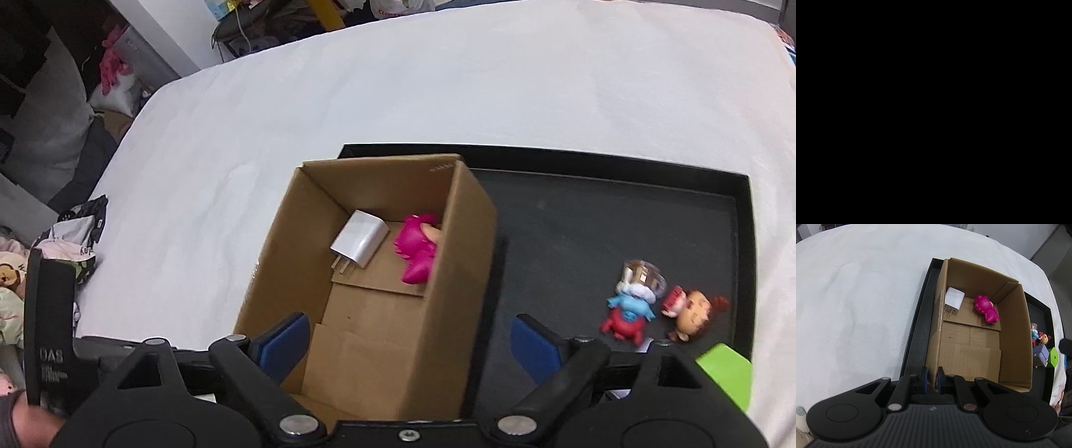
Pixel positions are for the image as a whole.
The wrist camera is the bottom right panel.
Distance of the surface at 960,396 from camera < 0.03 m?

No

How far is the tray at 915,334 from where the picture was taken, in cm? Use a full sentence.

The tray at 915,334 has a depth from the camera of 23.6 cm.

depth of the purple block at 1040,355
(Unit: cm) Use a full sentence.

Measured from the camera, the purple block at 1040,355 is 23.8 cm away.

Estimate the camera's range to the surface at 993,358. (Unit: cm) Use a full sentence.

From the lens, the surface at 993,358 is about 23.8 cm away.

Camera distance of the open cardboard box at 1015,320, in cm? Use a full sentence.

In camera coordinates, the open cardboard box at 1015,320 has a depth of 20.4 cm.

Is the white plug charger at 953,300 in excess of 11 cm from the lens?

Yes

